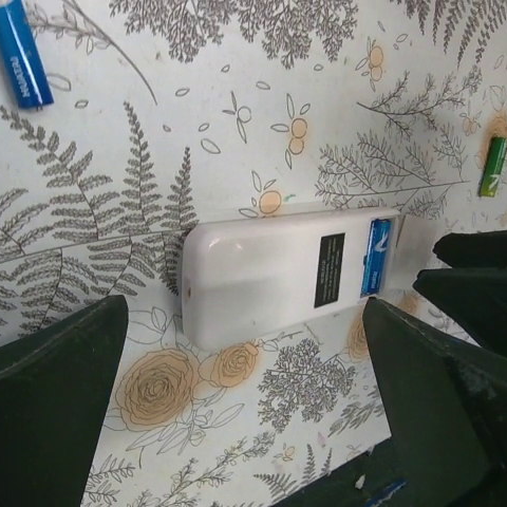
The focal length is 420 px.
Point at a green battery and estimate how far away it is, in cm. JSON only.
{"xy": [498, 143], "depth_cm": 29.6}
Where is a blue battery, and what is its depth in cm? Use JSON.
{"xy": [380, 227], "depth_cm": 22.5}
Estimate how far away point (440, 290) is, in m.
0.20
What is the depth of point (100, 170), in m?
0.14
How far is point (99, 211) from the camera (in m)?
0.15
